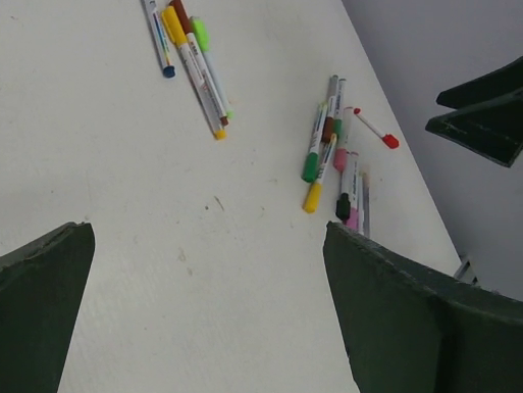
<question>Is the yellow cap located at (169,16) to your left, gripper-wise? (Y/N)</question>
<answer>Y.</answer>
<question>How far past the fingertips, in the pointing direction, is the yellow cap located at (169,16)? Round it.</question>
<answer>29 cm.</answer>
